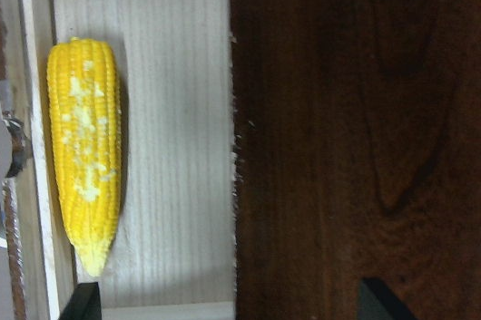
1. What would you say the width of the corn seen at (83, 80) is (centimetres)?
approximately 4.7 cm
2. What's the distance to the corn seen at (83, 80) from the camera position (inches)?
approximately 11.5 in
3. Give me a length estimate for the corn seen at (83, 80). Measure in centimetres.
approximately 18.0 cm
